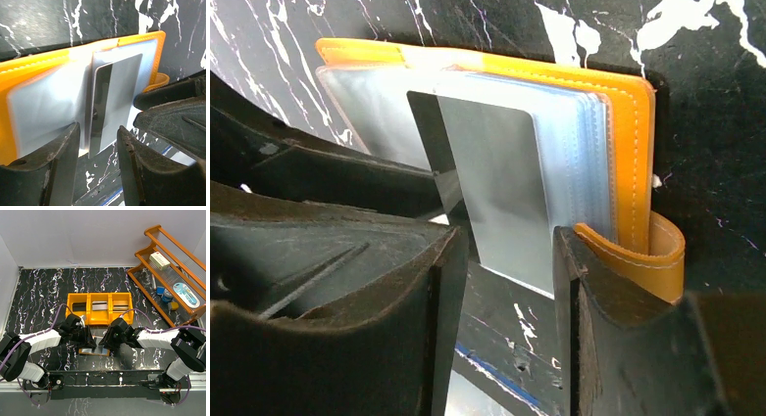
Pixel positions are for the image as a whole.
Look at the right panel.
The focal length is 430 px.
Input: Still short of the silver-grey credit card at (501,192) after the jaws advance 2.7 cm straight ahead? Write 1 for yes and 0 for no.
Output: 0
